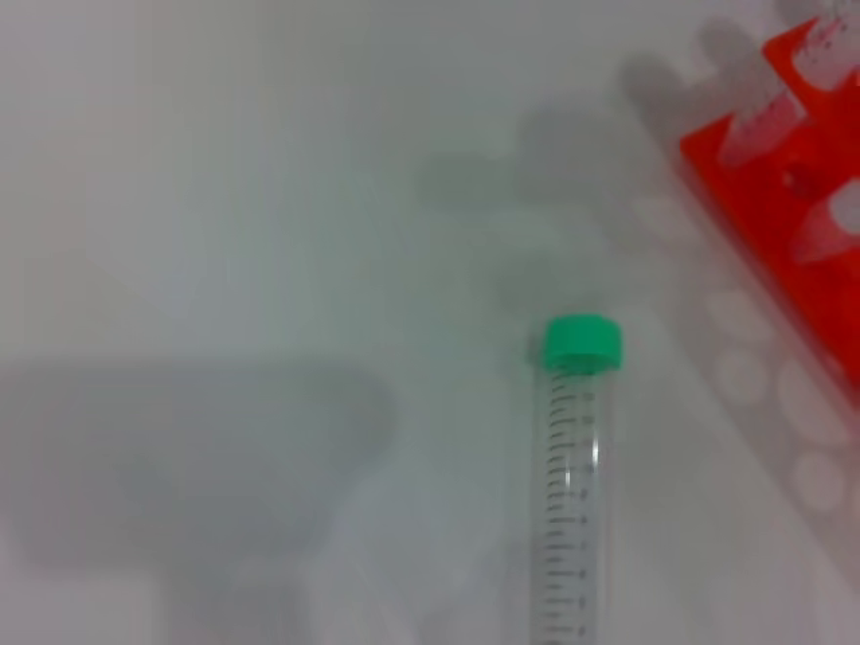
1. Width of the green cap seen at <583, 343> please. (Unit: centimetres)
Width-wise, the green cap seen at <583, 343> comes in at 2.0 cm.
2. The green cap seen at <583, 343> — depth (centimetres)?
Along the camera's viewing axis, the green cap seen at <583, 343> is 21.1 cm out.
